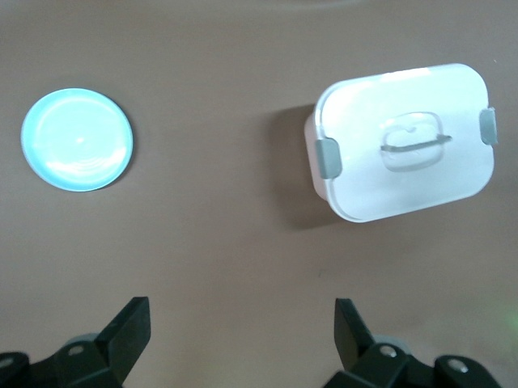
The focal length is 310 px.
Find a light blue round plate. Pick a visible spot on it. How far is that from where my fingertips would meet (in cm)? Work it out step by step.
Where the fingertips would meet: at (241, 315), depth ≈ 16.4 cm
Light blue round plate: at (76, 131), depth ≈ 57.3 cm
Ahead = object depth - fingertip depth = 57.3 - 16.4 = 40.9 cm
Right of the fingertips ≈ -33.0 cm
Down from the fingertips ≈ -18.4 cm
Distance = √(ahead² + right² + down²) = √(40.9² + (-33.0)² + (-18.4)²) = 55.7 cm
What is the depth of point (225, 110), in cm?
62.6
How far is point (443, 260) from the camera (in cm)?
74.9
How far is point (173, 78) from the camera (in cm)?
60.3
